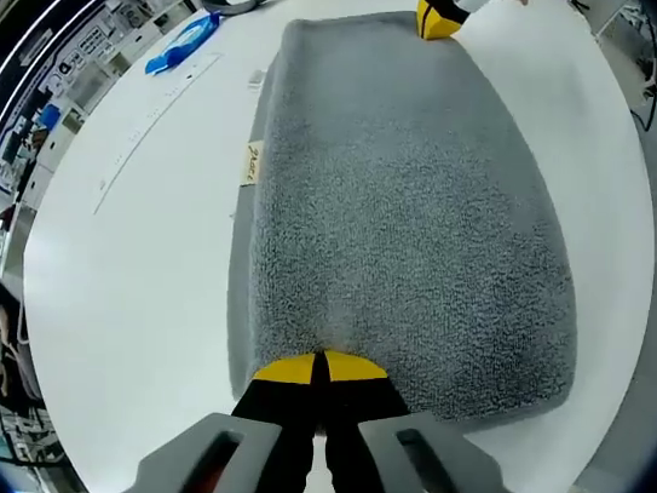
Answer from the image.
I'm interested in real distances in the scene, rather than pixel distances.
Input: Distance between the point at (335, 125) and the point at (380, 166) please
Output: Just about 4.3 cm.
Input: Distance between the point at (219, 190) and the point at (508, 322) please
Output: Just about 20.2 cm.
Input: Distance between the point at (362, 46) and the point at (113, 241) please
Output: Just about 31.1 cm.
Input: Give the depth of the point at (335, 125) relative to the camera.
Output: It's roughly 14.9 cm from the lens.
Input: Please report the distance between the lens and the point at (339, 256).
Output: Somewhere near 12.3 cm.
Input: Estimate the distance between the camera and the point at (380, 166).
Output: Looks like 13.4 cm.
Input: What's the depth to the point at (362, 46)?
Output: Close to 17.3 cm.
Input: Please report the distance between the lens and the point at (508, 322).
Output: I'd say 9.7 cm.
